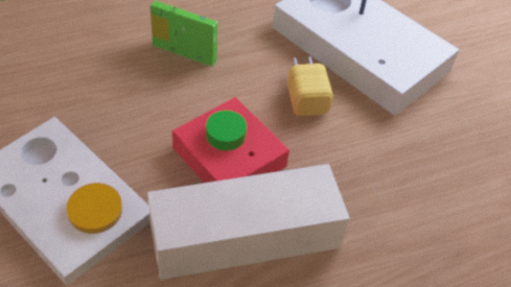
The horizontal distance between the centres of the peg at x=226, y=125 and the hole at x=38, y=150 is 14 cm.
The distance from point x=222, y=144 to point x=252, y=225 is 8 cm.
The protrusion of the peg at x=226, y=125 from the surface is 1 cm.
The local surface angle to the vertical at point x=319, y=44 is 1 degree.
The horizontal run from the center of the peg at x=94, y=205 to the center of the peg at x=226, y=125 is 11 cm.
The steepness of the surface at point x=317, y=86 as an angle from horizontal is 0 degrees.
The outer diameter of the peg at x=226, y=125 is 3 cm.
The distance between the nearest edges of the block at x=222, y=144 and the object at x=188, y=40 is 6 cm.
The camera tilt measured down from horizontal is 51 degrees.
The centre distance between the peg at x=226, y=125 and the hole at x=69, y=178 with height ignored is 12 cm.
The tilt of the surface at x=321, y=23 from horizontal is 0 degrees.
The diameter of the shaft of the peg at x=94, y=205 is 4 cm.
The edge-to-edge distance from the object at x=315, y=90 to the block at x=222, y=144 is 4 cm.
